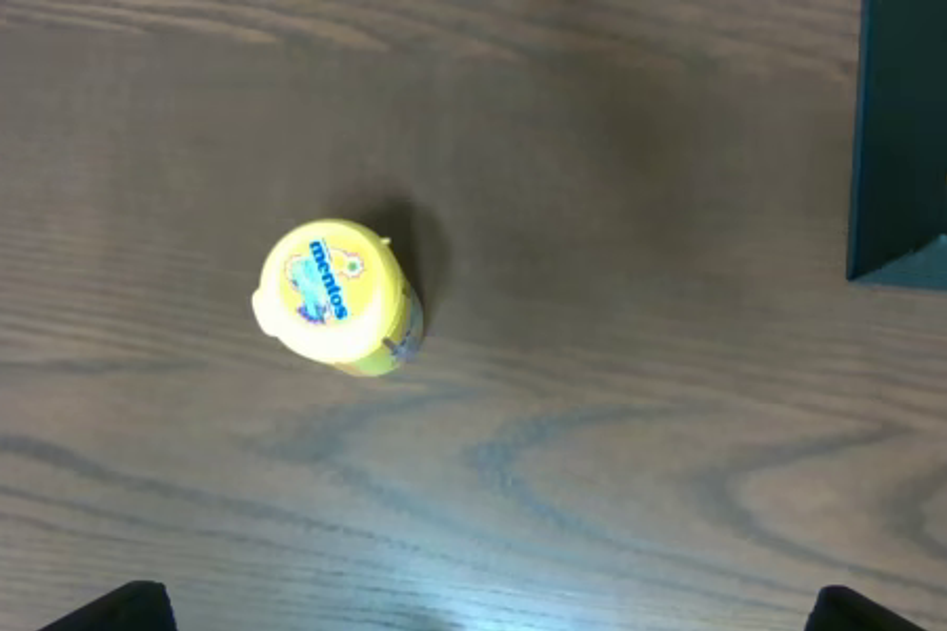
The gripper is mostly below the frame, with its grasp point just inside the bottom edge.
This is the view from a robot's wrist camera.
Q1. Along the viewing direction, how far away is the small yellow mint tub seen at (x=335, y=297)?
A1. approx. 10.3 inches

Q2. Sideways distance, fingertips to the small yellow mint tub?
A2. 2.2 inches left

